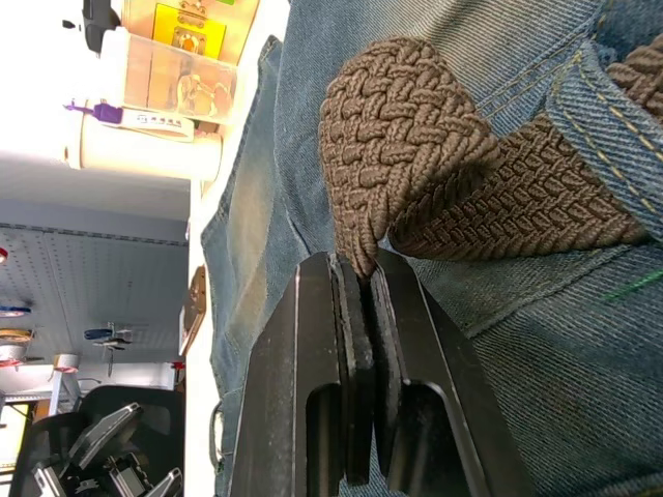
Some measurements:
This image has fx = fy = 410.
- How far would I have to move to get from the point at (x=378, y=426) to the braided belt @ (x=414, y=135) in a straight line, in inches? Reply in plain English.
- Approximately 2.0 inches.
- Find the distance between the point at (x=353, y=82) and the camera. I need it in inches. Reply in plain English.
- The point at (x=353, y=82) sits about 3.3 inches away.
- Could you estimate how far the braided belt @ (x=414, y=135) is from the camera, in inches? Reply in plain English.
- Looks like 3.0 inches.
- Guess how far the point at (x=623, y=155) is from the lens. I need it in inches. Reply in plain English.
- I'd estimate 2.8 inches.
